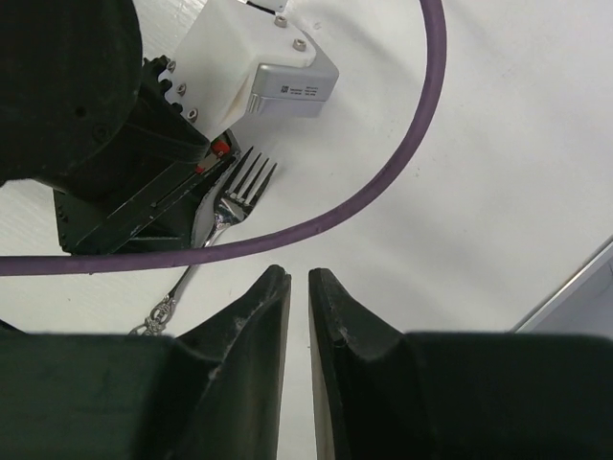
I'd like to know the distance between point (447, 148) and point (300, 84).
(1) 8.7 cm
(2) 13.8 cm
(2)
Hey, which is nearer the camera, point (307, 56) or point (408, 192)?
(1) point (408, 192)
(2) point (307, 56)
(2)
Is point (447, 148) more than 40 cm from where the picture was taken?
(1) Yes
(2) No
(2)
the camera and point (300, 84) more than 7 cm apart?
(1) Yes
(2) No
(1)
Which has the larger depth value, point (488, 110) or point (535, 323)?
(1) point (535, 323)
(2) point (488, 110)
(1)
Give the depth of point (199, 84) relative to the camera.
(1) 17.0 cm
(2) 29.0 cm
(3) 84.3 cm
(4) 49.4 cm
(1)
